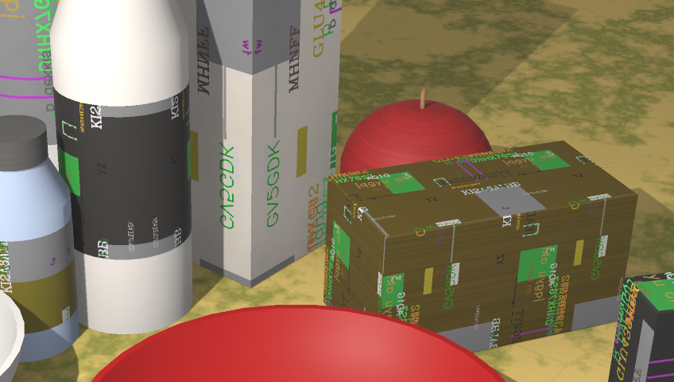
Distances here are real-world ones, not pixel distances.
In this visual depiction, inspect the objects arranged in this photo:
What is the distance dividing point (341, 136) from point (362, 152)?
161 mm

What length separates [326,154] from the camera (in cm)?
64.6

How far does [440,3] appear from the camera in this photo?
1.05 meters

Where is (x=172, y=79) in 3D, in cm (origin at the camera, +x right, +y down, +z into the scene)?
(-7.1, -4.8, 54.3)

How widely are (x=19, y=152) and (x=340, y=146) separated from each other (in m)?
0.29

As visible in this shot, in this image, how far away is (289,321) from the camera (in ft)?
1.78

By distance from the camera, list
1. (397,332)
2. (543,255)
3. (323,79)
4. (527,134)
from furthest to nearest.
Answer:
(527,134) → (323,79) → (543,255) → (397,332)

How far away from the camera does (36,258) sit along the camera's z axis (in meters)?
0.54

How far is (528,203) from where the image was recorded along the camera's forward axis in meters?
0.57

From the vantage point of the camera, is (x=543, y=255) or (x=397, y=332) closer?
(x=397, y=332)

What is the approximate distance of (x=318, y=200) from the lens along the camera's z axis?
0.65m

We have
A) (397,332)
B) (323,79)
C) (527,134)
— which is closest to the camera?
(397,332)

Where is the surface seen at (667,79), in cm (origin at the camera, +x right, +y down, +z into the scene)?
(23.9, -8.0, 90.9)

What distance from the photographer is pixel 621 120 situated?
2.749 ft

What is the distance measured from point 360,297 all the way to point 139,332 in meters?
0.11

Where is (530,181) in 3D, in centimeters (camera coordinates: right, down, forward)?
(9.1, -0.4, 58.8)

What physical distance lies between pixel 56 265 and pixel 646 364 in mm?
254

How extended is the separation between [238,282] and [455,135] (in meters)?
0.13

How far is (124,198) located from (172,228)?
3.0cm

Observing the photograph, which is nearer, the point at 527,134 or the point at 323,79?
the point at 323,79

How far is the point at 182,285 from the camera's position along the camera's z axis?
0.59 metres

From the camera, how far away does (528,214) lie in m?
0.56
